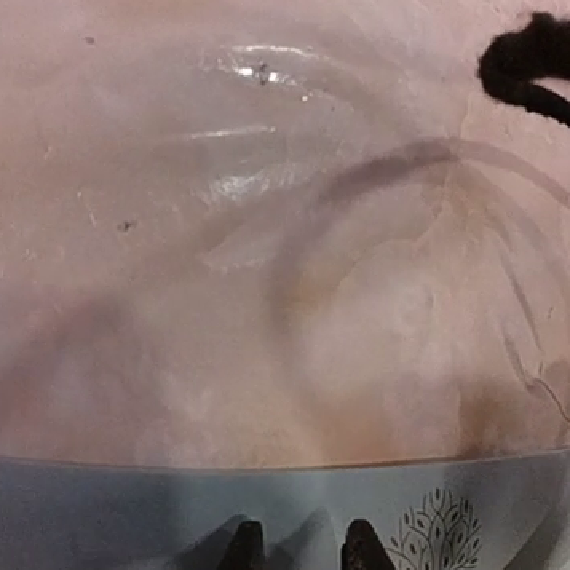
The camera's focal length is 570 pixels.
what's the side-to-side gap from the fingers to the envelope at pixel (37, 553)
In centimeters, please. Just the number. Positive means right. -4.4
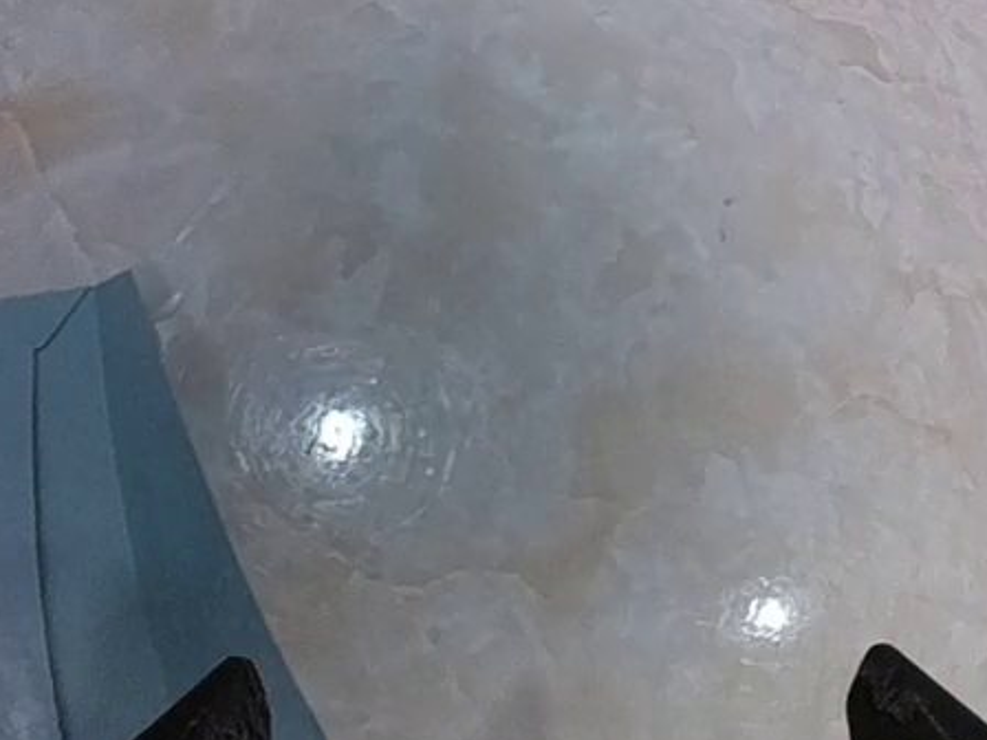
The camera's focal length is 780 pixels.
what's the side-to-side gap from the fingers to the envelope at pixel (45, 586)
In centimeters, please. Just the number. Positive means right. -12.0
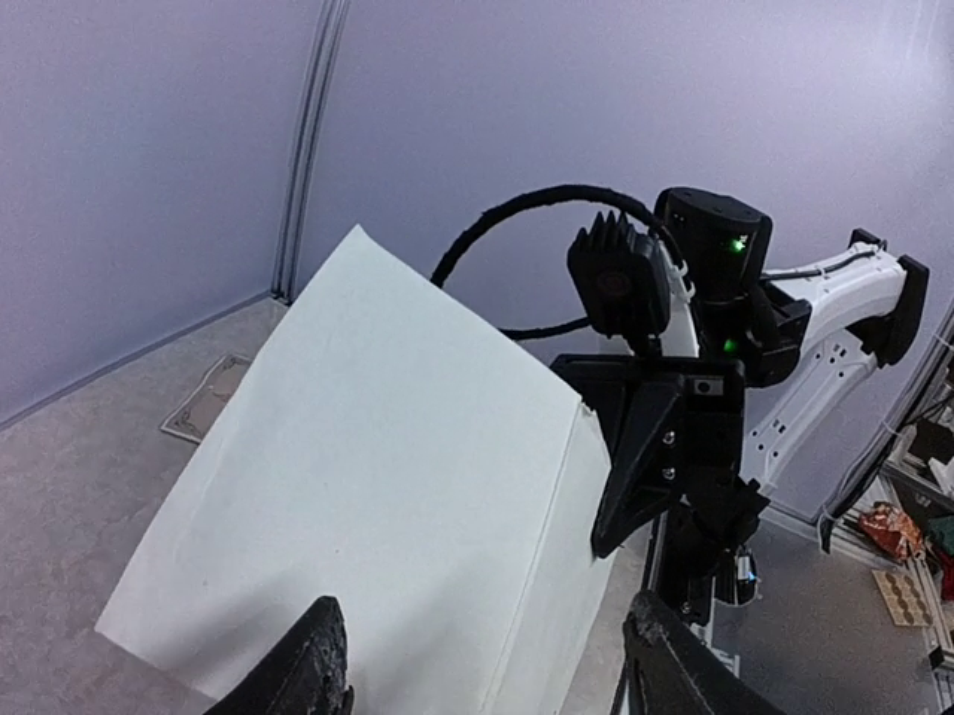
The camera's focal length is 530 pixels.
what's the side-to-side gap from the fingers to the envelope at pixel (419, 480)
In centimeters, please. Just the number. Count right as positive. -1.8
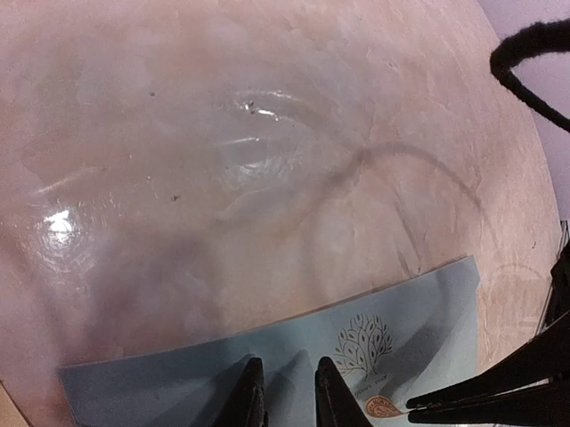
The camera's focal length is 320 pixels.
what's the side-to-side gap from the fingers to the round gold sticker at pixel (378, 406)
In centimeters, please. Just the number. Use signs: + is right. 4.1
